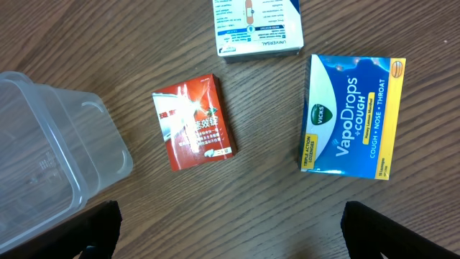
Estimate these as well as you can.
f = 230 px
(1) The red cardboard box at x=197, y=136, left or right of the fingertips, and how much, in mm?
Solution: left by 32 mm
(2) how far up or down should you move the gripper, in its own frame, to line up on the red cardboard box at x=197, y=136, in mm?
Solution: down by 35 mm
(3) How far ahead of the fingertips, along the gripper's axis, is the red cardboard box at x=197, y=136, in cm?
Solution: ~14.2 cm
